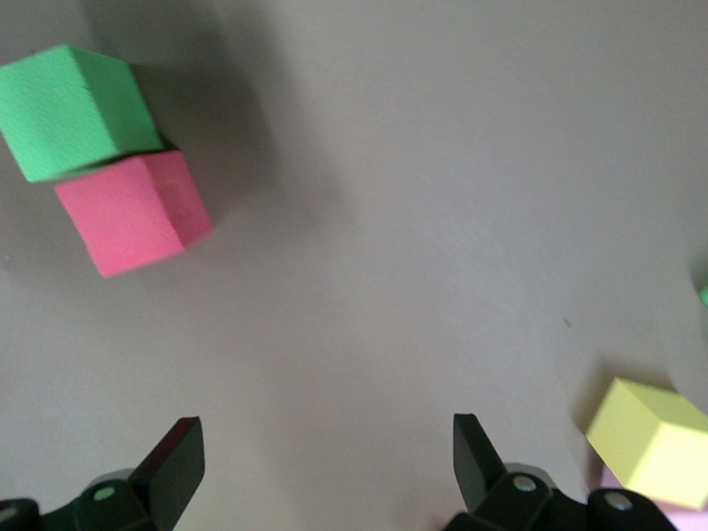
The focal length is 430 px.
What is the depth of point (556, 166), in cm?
31.1
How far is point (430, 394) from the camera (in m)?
0.367
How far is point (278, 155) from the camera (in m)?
0.308
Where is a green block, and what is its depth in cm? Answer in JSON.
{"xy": [74, 113], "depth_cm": 24.5}
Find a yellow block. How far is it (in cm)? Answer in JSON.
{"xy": [647, 431], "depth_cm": 31.6}
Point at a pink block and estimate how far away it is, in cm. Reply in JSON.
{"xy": [136, 210], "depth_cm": 26.1}
